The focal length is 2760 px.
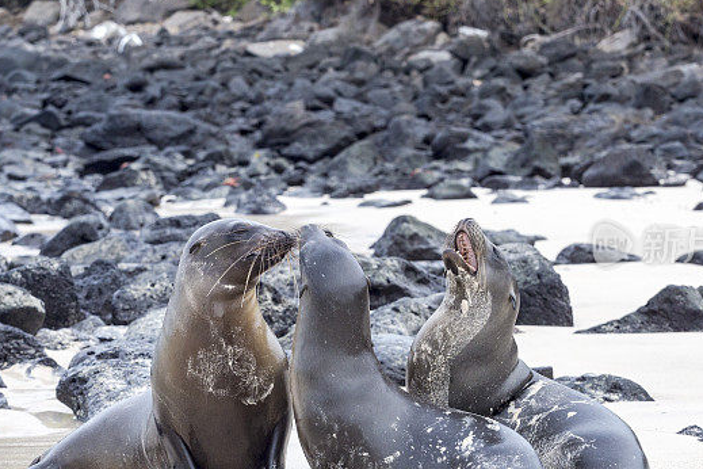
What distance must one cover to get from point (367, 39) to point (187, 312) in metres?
48.0

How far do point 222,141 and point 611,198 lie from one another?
11591mm

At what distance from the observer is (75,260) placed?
2192 centimetres

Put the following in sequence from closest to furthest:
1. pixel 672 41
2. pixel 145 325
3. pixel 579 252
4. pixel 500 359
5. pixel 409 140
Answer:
1. pixel 500 359
2. pixel 145 325
3. pixel 579 252
4. pixel 409 140
5. pixel 672 41

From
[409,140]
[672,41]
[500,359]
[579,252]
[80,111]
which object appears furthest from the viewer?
[672,41]

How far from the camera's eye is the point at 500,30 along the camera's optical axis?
178ft

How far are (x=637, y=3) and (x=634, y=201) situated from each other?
24.6 m

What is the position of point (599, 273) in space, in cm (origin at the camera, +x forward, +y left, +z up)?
(1972, -177, -28)

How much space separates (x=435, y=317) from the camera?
971 cm

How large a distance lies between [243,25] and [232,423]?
60.3 m

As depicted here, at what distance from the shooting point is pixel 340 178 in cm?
3263

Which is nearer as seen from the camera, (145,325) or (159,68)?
(145,325)

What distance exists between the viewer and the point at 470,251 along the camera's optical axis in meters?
9.66

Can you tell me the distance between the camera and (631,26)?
50922mm

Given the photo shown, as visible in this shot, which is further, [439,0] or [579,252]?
[439,0]

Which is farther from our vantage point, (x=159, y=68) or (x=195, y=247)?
(x=159, y=68)

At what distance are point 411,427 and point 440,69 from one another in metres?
37.0

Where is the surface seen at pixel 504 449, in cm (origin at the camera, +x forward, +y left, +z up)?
(815, -45, -63)

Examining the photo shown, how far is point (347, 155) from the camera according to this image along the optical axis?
1334 inches

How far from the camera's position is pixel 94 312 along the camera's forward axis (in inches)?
714

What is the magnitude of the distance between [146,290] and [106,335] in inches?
61.8

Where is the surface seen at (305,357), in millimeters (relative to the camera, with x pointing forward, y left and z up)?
(8639, 144, -383)

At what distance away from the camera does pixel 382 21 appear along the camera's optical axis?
196 feet
